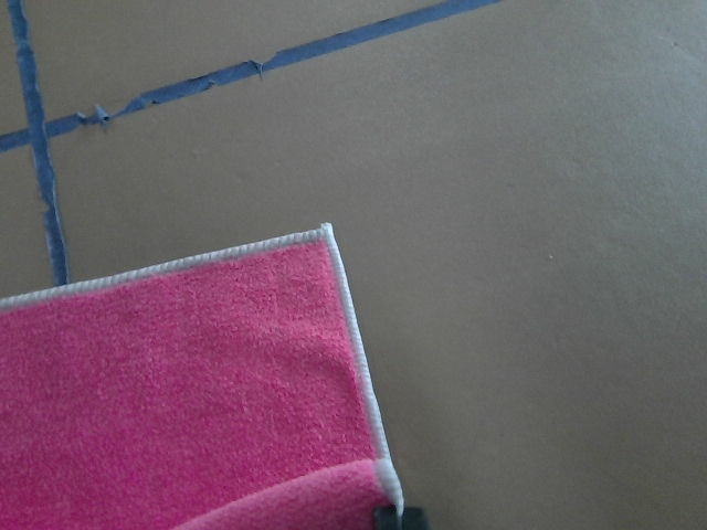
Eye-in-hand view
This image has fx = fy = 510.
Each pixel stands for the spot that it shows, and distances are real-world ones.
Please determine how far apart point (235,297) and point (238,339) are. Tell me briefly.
Looks like 2.1 centimeters.
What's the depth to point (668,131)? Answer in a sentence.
Its depth is about 27.4 centimeters.
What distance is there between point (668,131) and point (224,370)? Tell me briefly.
26.2 centimeters
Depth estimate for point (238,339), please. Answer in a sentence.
The camera is 24.6 centimeters from point (238,339).
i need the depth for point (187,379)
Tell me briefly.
24.2 centimeters, roughly.
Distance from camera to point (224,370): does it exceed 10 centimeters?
Yes
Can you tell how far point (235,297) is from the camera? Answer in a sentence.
I'd say 25.2 centimeters.
